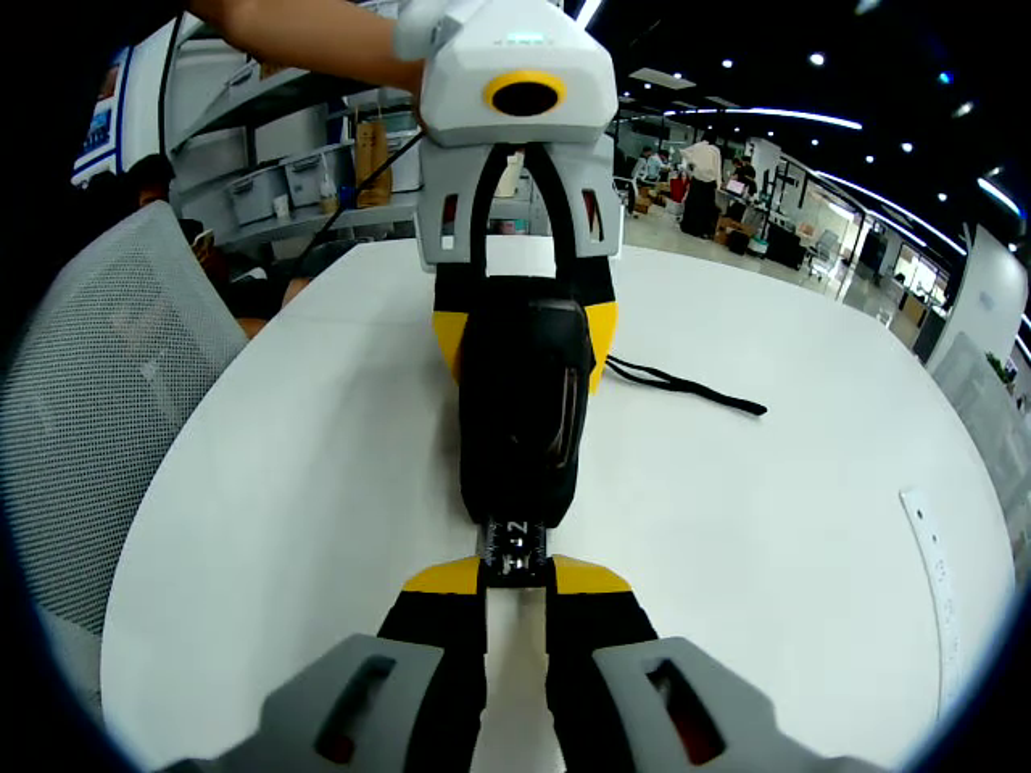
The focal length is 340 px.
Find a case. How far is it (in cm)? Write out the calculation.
Location: (525, 403)
Endpoints: (459, 398), (586, 404)
Size in pixels = √((586 − 459)² + (404 − 398)²) = 127 px
Physical size ≈ 4.3 cm
Depth = focal length × physical size ÷ size in pixels = 340 × 4.3 ÷ 127 = 11.5 cm
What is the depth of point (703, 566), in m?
0.126
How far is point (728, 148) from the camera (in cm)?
373.6
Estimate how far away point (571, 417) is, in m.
0.110
